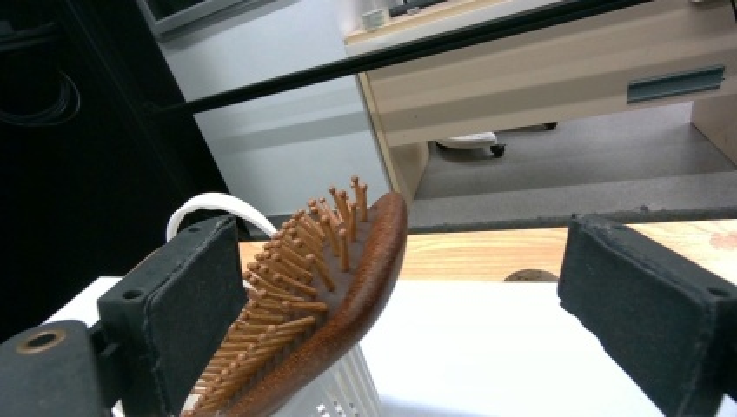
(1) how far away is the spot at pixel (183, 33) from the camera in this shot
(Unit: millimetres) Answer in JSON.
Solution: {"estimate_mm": 1392}
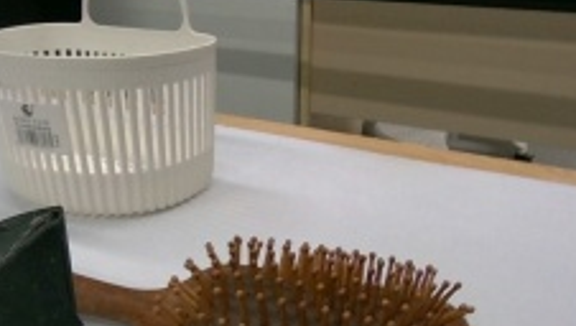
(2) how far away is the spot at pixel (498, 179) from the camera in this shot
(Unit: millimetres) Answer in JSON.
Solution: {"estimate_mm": 416}
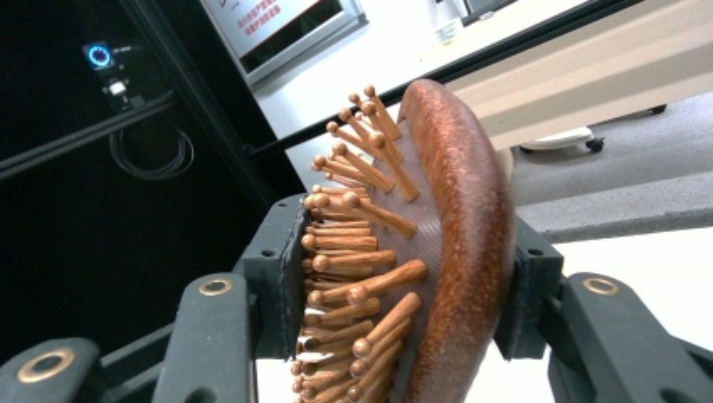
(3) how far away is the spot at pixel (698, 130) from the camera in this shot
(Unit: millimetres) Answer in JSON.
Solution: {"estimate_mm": 1369}
